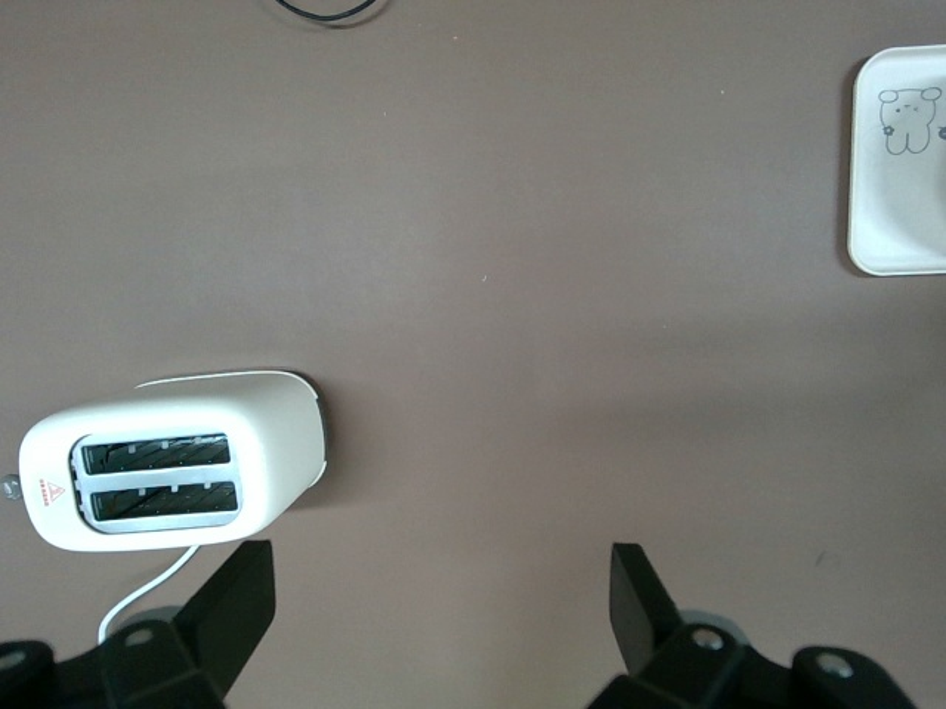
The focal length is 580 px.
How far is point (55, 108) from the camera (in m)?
0.603
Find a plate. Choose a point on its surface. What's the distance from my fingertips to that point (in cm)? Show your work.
Where the fingertips would meet: pixel (441, 577), depth ~ 16.4 cm
Plate: pixel (897, 133), depth ~ 57.4 cm
Forward = object depth - fingertip depth = 57.4 - 16.4 = 41.0 cm
Right of the fingertips ~ 43.5 cm
Down from the fingertips ~ -29.2 cm
Straight-line distance = sqrt(forward**2 + right**2 + down**2) = sqrt(41.0**2 + 43.5**2 + (-29.2)**2) = 66.5 cm
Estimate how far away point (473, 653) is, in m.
0.651
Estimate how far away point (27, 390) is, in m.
0.637
